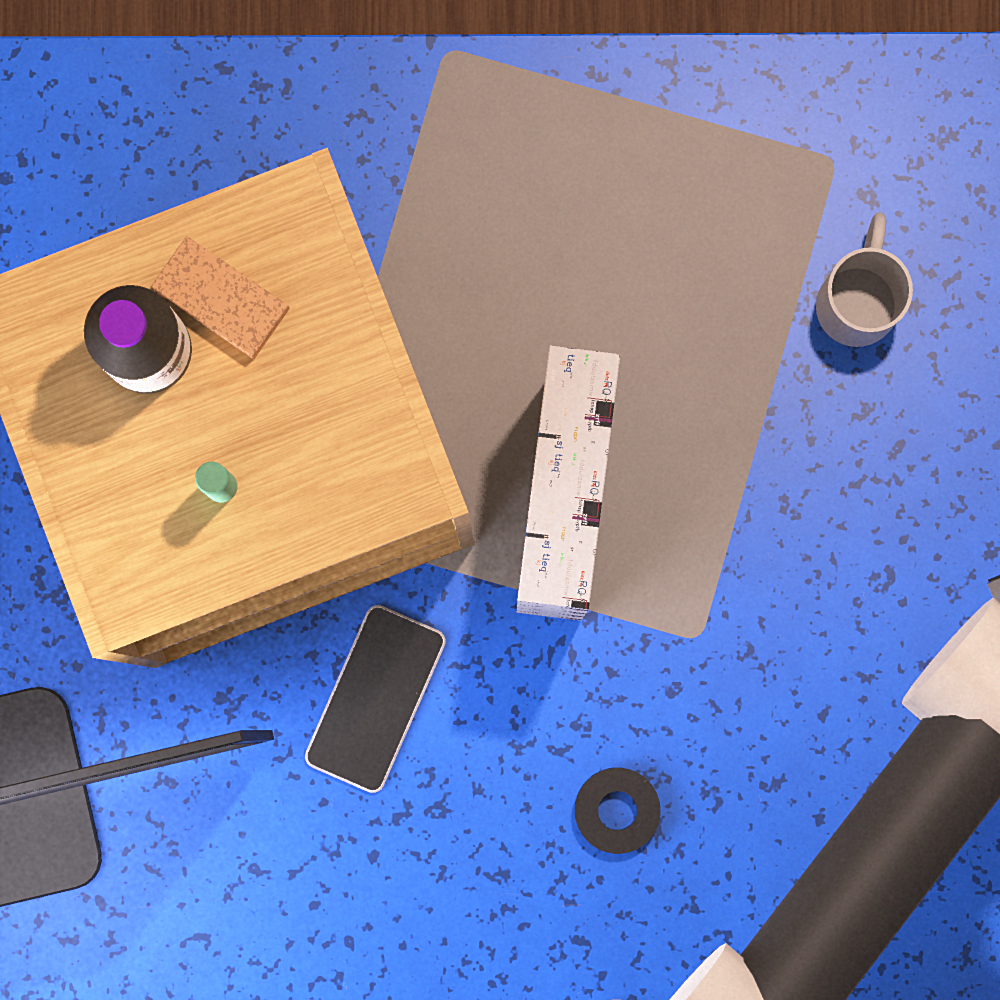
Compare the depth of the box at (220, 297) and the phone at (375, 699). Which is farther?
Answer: The phone.
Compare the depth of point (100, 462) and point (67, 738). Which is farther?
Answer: Point (67, 738).
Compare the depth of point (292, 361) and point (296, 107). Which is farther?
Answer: Point (296, 107).
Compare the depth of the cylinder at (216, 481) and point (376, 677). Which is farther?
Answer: Point (376, 677).
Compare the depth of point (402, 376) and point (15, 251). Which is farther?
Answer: Point (15, 251).
